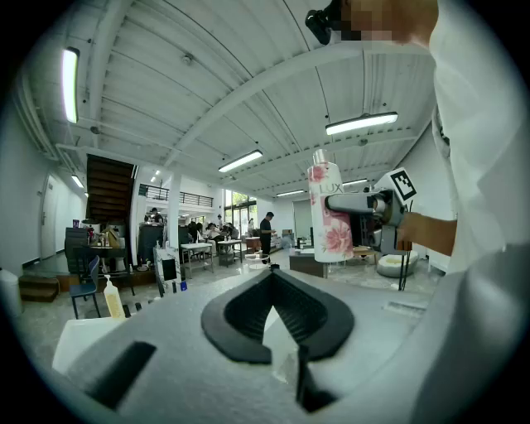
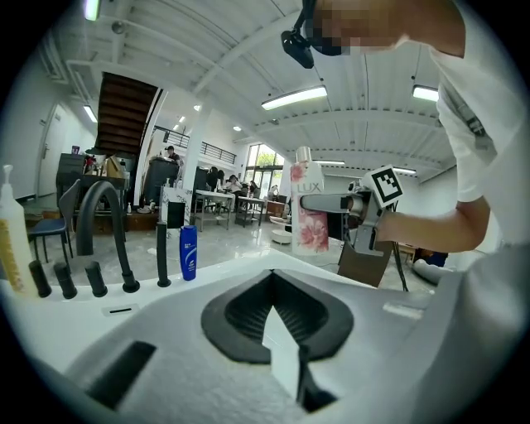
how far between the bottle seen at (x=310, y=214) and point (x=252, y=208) 3.6 m
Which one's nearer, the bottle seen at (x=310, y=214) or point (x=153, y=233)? The bottle seen at (x=310, y=214)
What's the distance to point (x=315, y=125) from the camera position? 2.6 m
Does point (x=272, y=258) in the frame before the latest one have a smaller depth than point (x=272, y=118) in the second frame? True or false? False
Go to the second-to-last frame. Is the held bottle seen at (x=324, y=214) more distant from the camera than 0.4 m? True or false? False
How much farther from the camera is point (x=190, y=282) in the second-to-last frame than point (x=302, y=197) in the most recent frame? 2.0 m
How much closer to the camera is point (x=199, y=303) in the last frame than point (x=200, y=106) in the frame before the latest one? 1.1 m
